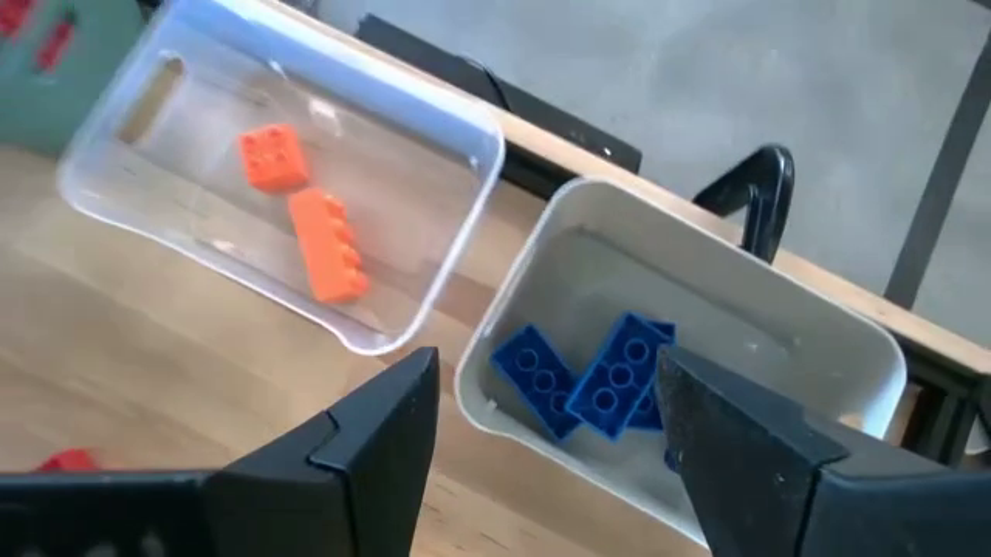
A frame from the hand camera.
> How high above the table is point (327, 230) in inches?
It's 1.5 inches up.
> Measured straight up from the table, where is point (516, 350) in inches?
Its height is 1.0 inches.
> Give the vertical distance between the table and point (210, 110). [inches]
It's 0.0 inches up.
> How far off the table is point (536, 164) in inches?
Its height is 0.7 inches.
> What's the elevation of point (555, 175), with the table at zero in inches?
Its height is 0.6 inches.
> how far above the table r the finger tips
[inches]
The tips are 8.5 inches up.
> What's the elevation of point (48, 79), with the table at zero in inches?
It's 2.2 inches up.
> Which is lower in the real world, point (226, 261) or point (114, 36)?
It's point (226, 261).
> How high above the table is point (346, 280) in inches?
It's 1.4 inches up.
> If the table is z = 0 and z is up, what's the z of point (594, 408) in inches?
It's 1.7 inches up.
